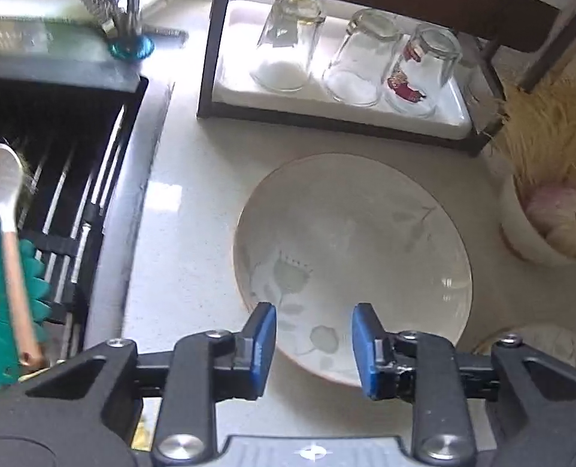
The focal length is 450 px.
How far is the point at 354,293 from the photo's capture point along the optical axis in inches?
13.33

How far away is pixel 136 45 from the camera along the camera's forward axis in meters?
0.403

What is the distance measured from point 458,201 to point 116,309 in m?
0.321

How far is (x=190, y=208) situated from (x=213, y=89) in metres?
0.112

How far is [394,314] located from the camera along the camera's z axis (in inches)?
13.35

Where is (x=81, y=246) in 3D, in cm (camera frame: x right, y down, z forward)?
(-16.0, 1.1, 32.2)

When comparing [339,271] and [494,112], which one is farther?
[494,112]

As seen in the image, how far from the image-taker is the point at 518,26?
0.383m

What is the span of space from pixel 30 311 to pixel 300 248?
0.237 metres

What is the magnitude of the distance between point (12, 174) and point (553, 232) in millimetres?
484

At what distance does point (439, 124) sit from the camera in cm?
42.5

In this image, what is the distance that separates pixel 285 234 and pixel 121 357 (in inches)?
10.13

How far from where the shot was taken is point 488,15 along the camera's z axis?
1.223 feet

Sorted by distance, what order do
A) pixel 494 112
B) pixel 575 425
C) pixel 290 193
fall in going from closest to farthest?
pixel 575 425 < pixel 290 193 < pixel 494 112

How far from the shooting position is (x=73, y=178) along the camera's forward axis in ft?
1.372

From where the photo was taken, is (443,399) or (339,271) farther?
(339,271)

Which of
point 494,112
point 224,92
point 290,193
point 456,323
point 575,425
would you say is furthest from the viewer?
point 494,112

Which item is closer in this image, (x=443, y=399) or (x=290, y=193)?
(x=443, y=399)

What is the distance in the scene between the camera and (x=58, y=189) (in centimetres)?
40.8

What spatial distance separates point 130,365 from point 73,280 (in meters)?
0.251

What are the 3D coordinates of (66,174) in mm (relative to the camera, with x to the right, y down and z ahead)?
(-228, -58, 418)

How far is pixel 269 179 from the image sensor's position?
12.92 inches

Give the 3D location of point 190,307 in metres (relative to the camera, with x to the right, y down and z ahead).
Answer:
(-0.069, 0.052, 0.308)
